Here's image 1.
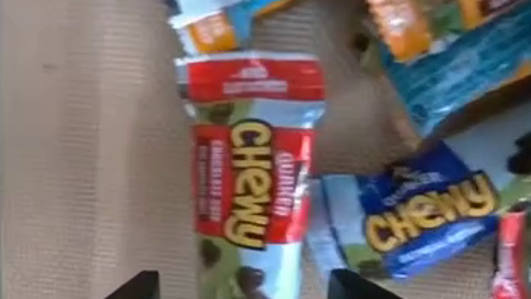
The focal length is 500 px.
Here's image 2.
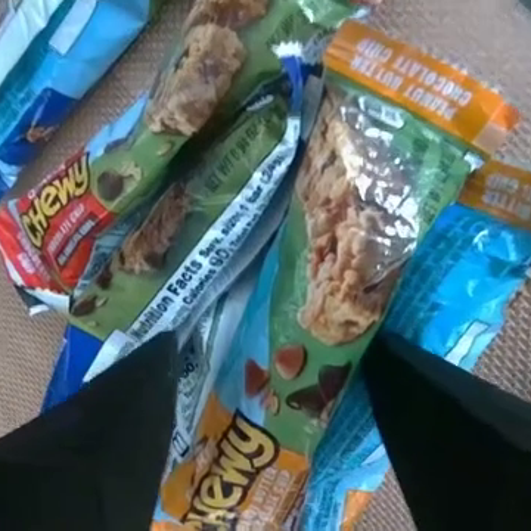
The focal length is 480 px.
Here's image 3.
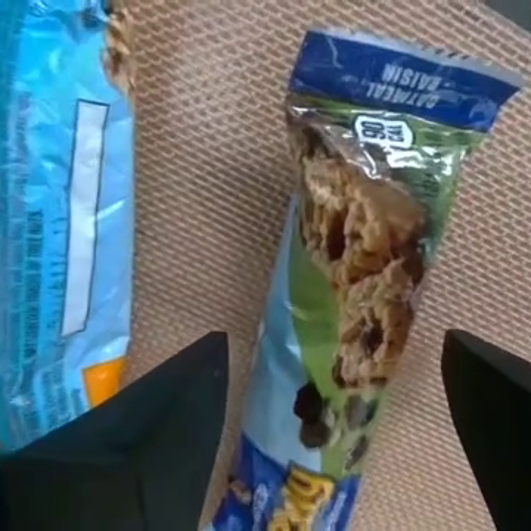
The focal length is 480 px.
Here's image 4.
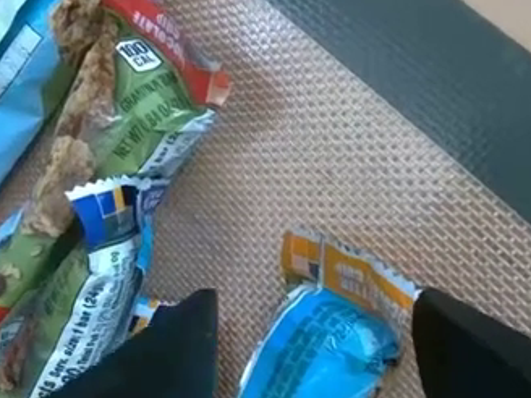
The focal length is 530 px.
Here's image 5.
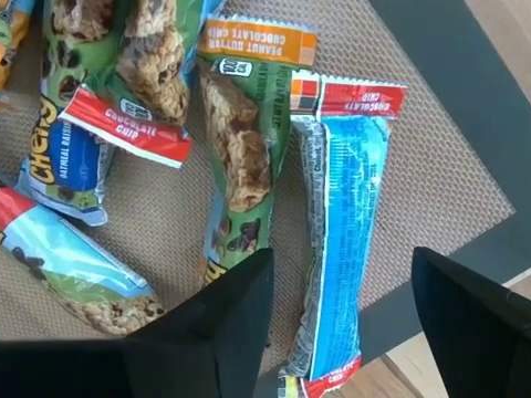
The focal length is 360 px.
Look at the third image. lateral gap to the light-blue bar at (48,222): left by 2 inches
